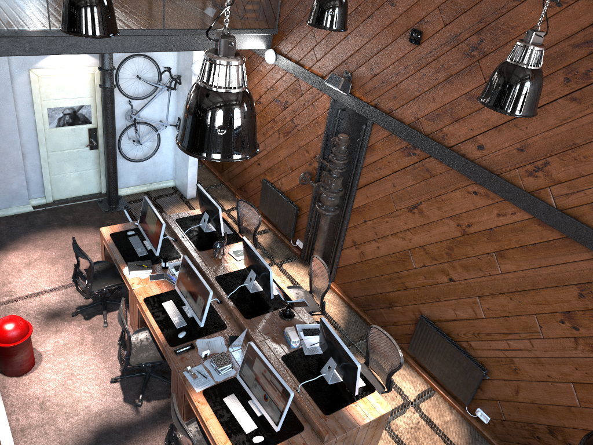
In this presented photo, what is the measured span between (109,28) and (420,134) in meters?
3.43

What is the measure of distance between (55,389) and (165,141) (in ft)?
15.7

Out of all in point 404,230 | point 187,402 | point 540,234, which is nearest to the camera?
point 540,234

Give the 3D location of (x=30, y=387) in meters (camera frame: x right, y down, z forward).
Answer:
(-2.92, 1.81, 5.63)

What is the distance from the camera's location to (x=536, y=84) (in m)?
3.68

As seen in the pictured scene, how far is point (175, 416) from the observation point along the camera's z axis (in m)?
4.46

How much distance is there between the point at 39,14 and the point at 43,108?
231 cm

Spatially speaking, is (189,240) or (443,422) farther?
(189,240)

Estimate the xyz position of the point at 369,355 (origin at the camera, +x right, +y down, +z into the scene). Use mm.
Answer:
(839, 1534, 5928)

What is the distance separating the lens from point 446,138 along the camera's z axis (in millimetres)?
5596

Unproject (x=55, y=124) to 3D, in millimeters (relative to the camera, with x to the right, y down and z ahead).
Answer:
(-3750, -1521, 8004)

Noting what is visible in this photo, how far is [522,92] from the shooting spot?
145 inches

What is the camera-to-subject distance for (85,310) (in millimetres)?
6690

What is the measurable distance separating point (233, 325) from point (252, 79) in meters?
4.41

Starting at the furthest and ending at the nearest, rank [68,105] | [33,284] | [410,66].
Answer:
[68,105] → [33,284] → [410,66]

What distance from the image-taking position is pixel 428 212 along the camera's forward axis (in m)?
6.03

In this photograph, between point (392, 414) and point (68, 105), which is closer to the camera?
point (392, 414)

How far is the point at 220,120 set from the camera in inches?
98.3

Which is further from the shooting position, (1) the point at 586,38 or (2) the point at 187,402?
(2) the point at 187,402

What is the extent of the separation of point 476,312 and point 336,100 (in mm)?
3263

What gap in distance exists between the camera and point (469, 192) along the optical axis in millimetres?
5502

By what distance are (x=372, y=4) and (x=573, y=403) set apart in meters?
4.82

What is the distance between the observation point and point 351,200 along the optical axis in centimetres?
705
